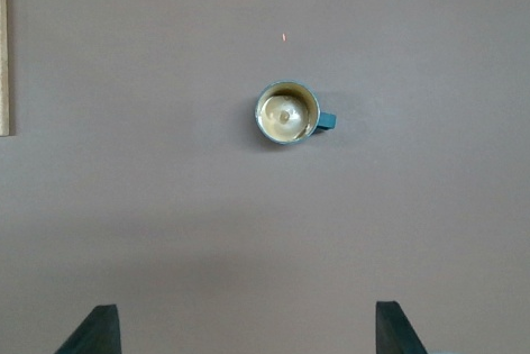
For the cup near (288, 111), the width is 0.091 m.
The cup near (288, 111) lies at roughly 0.641 m from the camera.
